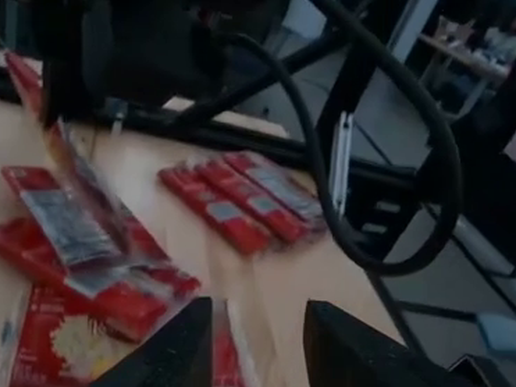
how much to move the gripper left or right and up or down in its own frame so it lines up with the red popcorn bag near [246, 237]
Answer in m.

Right 0.012 metres, down 0.100 metres

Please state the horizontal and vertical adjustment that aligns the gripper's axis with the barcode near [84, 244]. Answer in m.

Left 0.124 metres, down 0.069 metres

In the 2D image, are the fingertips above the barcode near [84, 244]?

No

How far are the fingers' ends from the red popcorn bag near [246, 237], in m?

0.365 metres

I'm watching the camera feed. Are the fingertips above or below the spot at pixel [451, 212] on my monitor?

Below

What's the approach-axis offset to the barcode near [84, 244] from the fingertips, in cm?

24.4 centimetres

